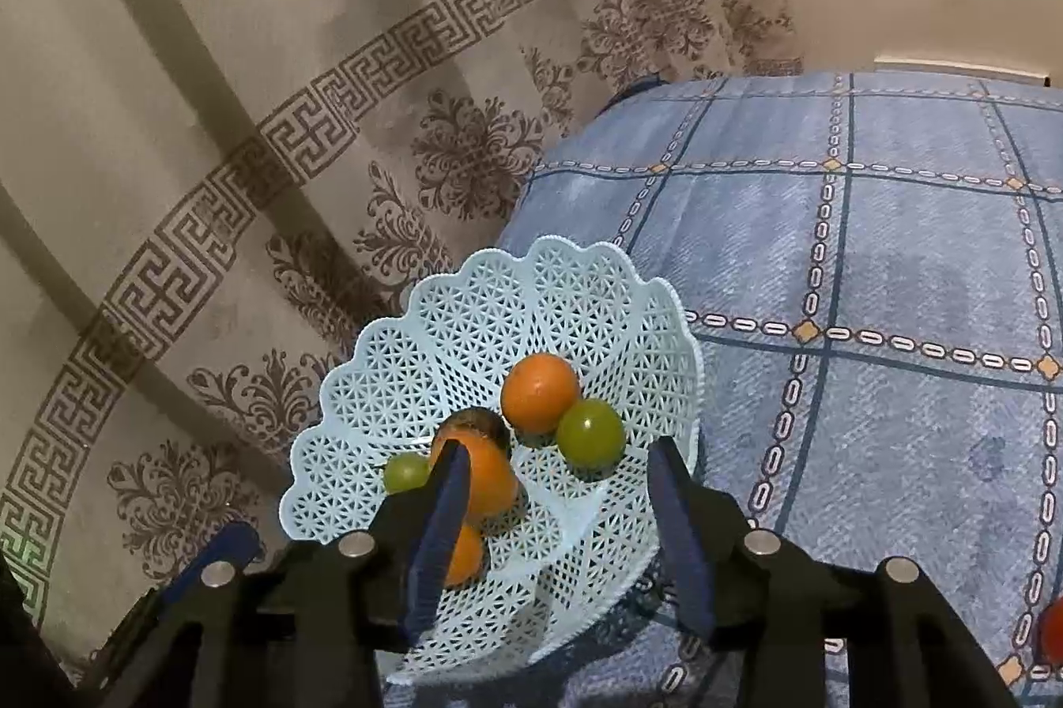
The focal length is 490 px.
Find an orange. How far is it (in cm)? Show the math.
Pixel: (538, 391)
Edge pixels: (512, 424), (564, 359)
Apparent size = √((564 − 512)² + (424 − 359)²) = 83 px
Physical size ≈ 3.9 cm
Depth = focal length × physical size ÷ apparent size = 490 × 3.9 ÷ 83 = 23.0 cm
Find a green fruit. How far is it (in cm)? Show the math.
Pixel: (591, 431)
Edge pixels: (572, 405), (608, 465)
Apparent size = √((608 − 572)² + (465 − 405)²) = 70 px
Physical size ≈ 3.0 cm
Depth = focal length × physical size ÷ apparent size = 490 × 3.0 ÷ 70 = 21.0 cm
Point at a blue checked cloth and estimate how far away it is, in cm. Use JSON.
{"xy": [933, 284], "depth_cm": 18.6}
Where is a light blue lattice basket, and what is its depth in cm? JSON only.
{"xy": [573, 544], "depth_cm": 19.4}
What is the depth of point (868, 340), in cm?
18.8
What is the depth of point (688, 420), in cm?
16.1
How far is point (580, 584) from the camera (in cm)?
16.6
